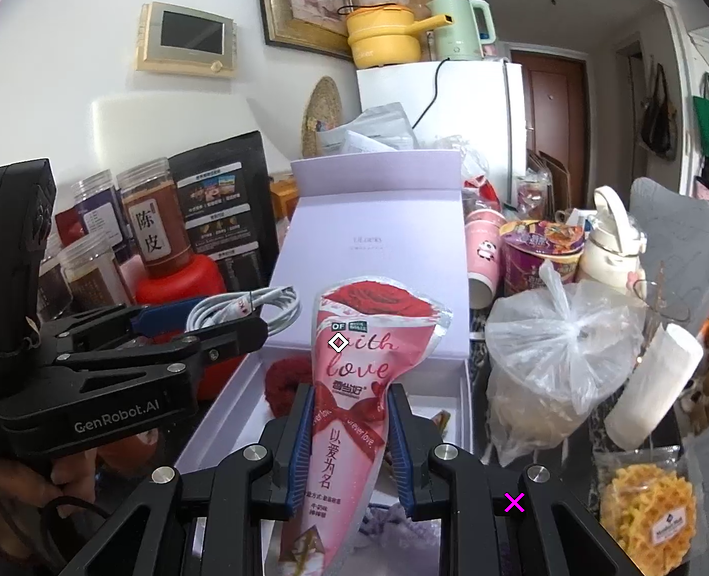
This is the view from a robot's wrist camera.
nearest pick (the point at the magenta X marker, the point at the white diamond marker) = the point at the magenta X marker
